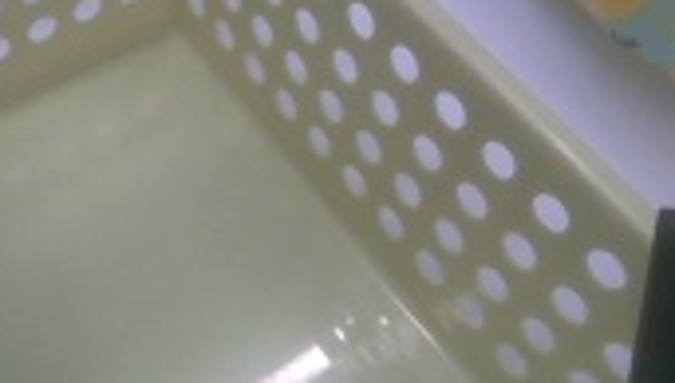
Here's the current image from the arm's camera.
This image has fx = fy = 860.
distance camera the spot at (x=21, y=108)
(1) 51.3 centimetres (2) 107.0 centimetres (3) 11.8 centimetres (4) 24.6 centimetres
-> 4
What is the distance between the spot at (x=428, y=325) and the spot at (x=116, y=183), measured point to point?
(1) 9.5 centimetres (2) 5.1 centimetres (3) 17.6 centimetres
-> 1
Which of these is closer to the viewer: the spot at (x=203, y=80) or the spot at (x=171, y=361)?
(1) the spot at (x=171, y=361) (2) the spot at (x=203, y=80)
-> 1
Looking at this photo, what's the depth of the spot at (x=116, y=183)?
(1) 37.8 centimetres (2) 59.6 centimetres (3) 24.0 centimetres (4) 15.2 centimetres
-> 3
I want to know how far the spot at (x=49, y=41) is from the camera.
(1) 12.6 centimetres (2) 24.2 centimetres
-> 2
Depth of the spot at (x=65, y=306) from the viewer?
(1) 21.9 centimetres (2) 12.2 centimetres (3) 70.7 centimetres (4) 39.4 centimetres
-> 1
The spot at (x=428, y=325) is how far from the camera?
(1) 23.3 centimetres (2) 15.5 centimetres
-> 1
